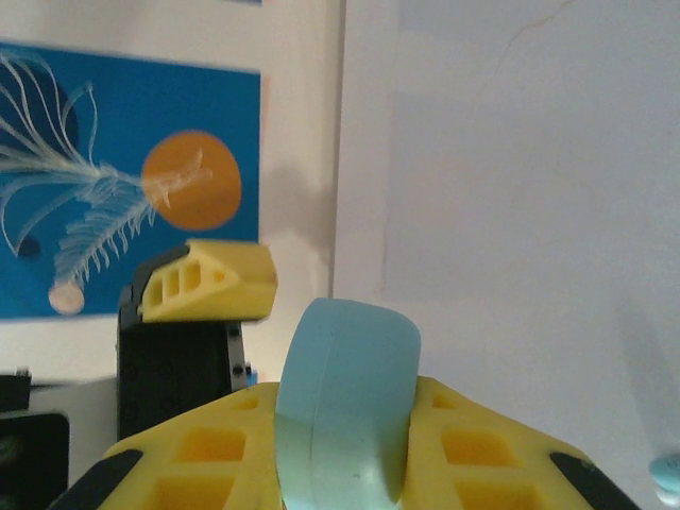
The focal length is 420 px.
(1) What's the depth of point (534, 359) in this frame, in m? Reply in plain English.
Solution: The depth is 0.311 m.
(2) Checking: how far is point (367, 209) from point (429, 159), in m? Reply in plain English.
Solution: It comes to 0.174 m.
(3) So how far away from us is point (309, 122) in this picture, in m? Reply in plain English.
Solution: I'd say 0.750 m.
